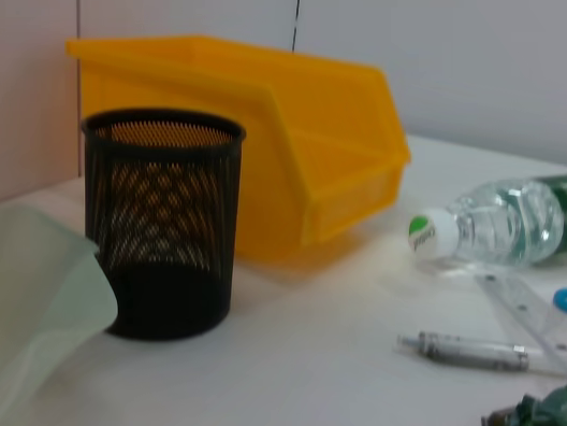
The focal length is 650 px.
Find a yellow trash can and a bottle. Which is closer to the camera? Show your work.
Yellow trash can: pixel (326, 153), depth: about 50.1 cm
Bottle: pixel (512, 221), depth: about 41.5 cm
Compare the depths: 41.5 < 50.1
Answer: bottle
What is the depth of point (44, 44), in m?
0.484
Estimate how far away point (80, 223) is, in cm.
46.1
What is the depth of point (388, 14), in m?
0.806
